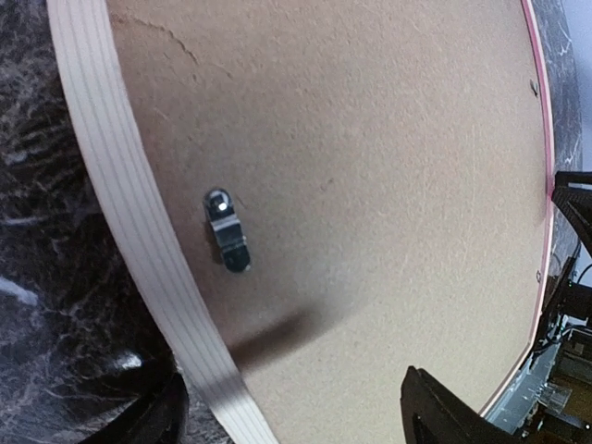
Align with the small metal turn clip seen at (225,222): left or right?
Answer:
Left.
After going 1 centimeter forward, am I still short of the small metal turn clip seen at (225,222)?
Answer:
Yes.
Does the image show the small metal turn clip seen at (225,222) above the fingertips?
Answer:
Yes.
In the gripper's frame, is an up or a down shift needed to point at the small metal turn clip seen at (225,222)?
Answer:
Up.
